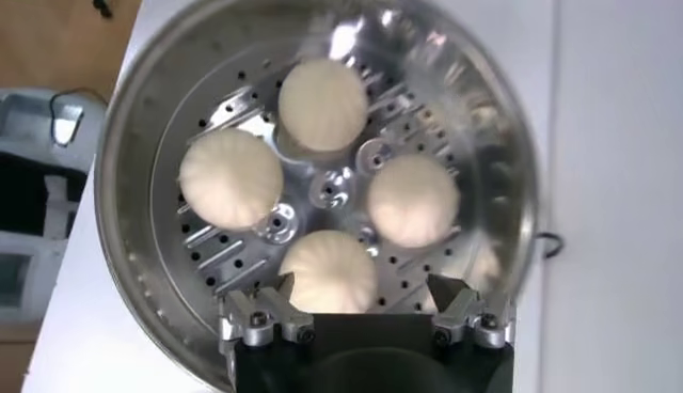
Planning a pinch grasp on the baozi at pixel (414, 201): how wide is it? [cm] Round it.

7 cm

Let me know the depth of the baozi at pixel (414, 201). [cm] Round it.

27 cm

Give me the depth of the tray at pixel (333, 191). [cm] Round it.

30 cm

